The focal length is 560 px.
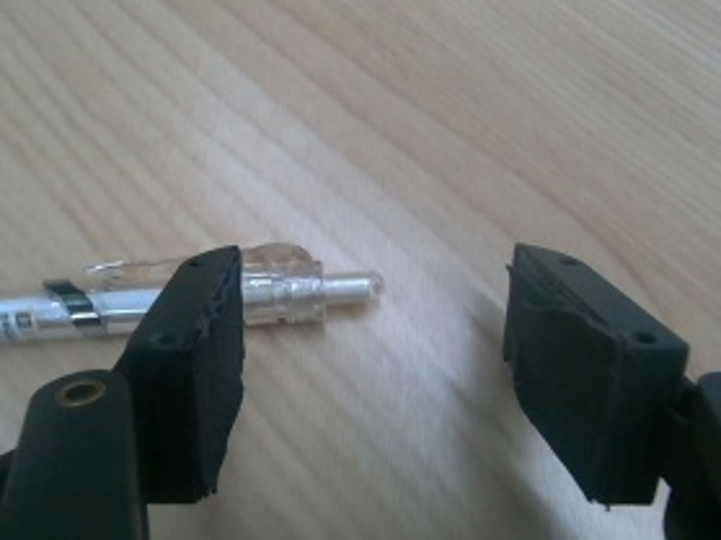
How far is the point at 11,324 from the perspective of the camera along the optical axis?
106 mm

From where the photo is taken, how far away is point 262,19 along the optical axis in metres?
0.145

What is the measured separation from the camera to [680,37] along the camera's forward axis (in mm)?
145

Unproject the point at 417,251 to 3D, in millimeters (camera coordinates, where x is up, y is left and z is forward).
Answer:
(4, -12, 121)

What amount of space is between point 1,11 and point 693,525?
185 mm

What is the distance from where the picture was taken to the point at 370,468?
0.105m

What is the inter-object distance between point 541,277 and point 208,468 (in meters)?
0.054

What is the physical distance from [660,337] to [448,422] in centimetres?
4.9

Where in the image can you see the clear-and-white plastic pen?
(40, 311)

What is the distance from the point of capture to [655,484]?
0.074 metres

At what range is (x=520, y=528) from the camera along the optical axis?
0.102 metres

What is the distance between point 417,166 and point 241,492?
7.8 cm

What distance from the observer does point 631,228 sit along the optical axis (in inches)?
4.90

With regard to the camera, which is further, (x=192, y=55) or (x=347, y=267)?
(x=192, y=55)

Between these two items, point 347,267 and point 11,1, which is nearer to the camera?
point 347,267

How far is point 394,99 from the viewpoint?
5.35 inches

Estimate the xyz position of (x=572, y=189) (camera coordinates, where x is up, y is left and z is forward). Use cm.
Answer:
(1.8, -4.7, 12.8)
